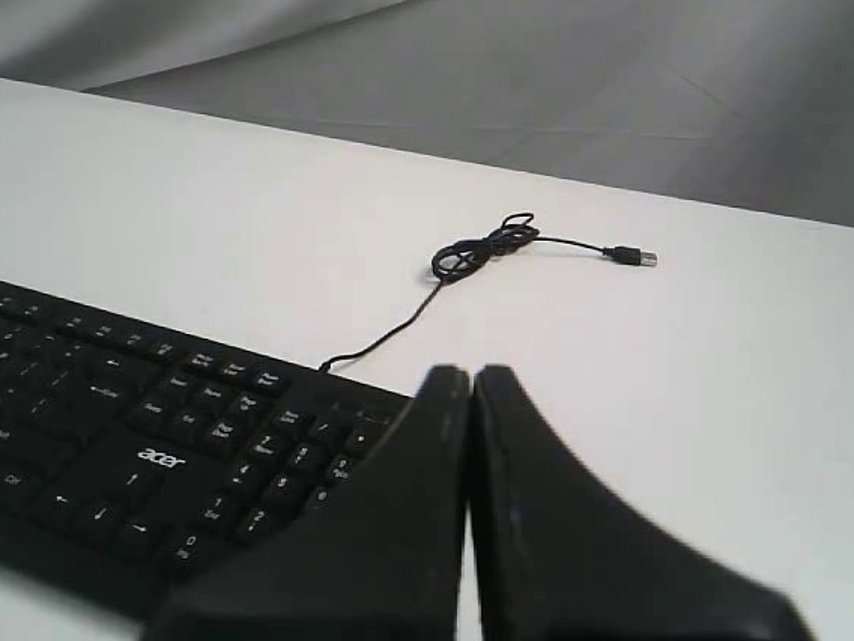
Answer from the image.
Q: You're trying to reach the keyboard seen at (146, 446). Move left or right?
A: left
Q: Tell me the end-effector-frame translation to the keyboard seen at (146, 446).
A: left: 13.9 cm, down: 12.4 cm, forward: 18.2 cm
